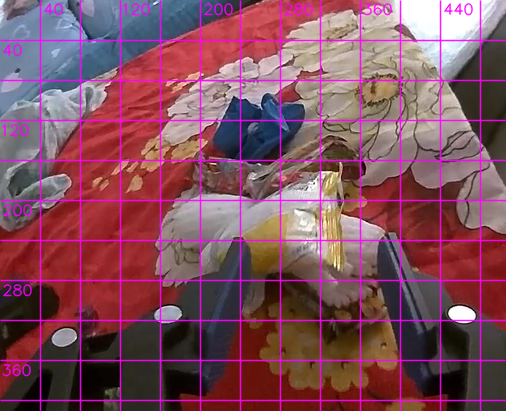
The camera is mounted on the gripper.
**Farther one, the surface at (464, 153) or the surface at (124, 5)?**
The surface at (124, 5) is the more distant one.

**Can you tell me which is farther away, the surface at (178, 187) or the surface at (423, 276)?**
Farther: the surface at (178, 187)

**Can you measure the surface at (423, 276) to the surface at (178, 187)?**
24.5cm or so.

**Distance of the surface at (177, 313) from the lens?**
The surface at (177, 313) sits about 8.3cm away.

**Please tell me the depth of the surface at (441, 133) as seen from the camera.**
Close to 20.8cm.

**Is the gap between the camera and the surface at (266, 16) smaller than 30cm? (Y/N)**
N

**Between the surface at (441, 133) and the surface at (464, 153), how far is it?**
It comes to 2.4cm.

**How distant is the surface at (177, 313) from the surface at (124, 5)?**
About 263.1cm apart.

